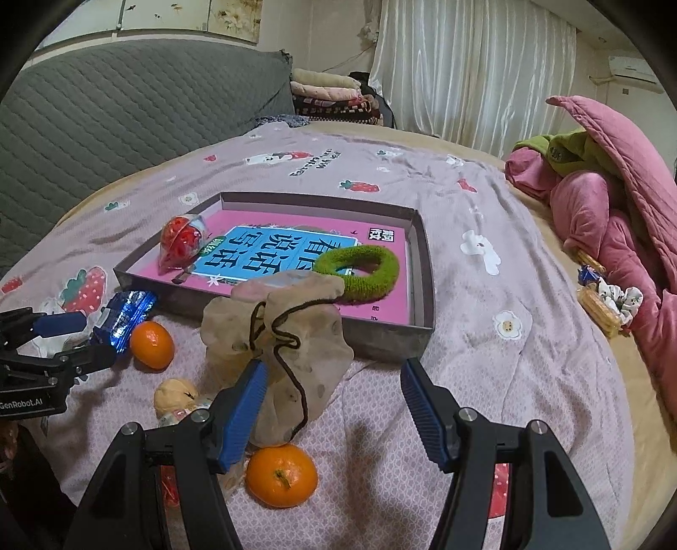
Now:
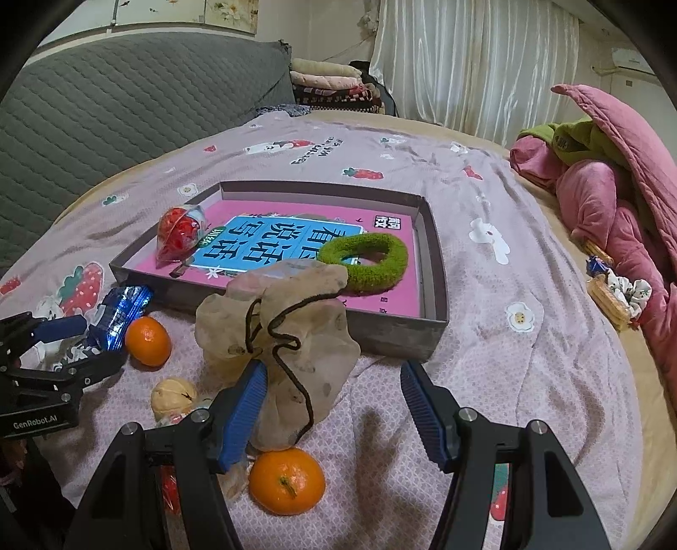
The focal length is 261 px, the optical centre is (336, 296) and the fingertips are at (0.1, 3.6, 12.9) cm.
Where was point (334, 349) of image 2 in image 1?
[329, 353]
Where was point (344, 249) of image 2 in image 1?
[339, 260]
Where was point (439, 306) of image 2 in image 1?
[428, 315]
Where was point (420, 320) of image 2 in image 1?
[410, 327]
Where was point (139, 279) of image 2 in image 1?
[143, 284]
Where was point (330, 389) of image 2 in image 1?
[324, 390]
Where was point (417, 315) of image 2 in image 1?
[407, 322]
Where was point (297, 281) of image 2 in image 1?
[297, 288]
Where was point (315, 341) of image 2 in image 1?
[312, 344]
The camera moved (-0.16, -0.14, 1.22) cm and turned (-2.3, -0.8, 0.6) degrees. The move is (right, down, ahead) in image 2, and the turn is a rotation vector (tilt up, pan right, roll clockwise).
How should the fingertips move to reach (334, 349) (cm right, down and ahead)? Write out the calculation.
In image 1: (329, 353)
Lens distortion: small
Corrected for the turn = (329, 353) rotated by (2.3, 0.8, -0.6) degrees = (333, 342)
Shift in y = 342 - 349 = -7 px, too small to triangulate
Depth by eye: about 12.0 cm
Right of the camera = (x - centre x) * depth / focal length = (334 - 336) * 12.0 / 261 = -0.1 cm
Down from the camera = (y - centre y) * depth / focal length = (349 - 296) * 12.0 / 261 = 2.4 cm
Offset = (right, down, depth) - fingertips = (-0.1, 2.4, 12.0) - (0.1, 3.6, 12.9) = (-0.2, -1.2, -0.9) cm
Would the fingertips close on that exact spot? maybe
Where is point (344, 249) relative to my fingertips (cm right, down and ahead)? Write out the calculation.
In image 1: (339, 260)
Lens distortion: small
Corrected for the turn = (339, 260) rotated by (2.3, 0.8, -0.6) degrees = (342, 249)
Shift in x = 342 - 344 = -2 px, too small to triangulate
Depth by eye: about 23.0 cm
Right of the camera = (x - centre x) * depth / focal length = (344 - 336) * 23.0 / 261 = 0.7 cm
Down from the camera = (y - centre y) * depth / focal length = (249 - 296) * 23.0 / 261 = -4.1 cm
Offset = (right, down, depth) - fingertips = (0.7, -4.1, 23.0) - (0.1, 3.6, 12.9) = (0.6, -7.7, 10.1) cm
Would the fingertips close on that exact spot? no
